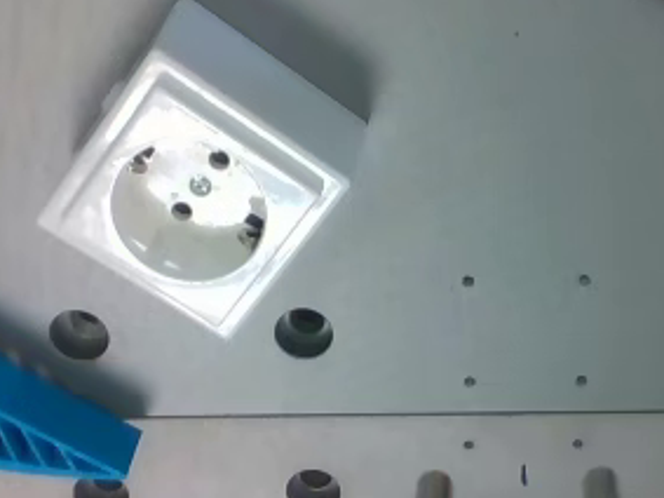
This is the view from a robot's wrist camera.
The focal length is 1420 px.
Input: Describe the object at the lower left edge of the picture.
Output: A blue ribbed gripper finger
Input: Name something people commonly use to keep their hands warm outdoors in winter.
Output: Gloves or mittens
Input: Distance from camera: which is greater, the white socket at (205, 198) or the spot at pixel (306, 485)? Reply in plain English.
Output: That's the spot at pixel (306, 485).
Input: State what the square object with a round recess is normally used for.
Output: Plugging in electrical devices
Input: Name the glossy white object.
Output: A power socket
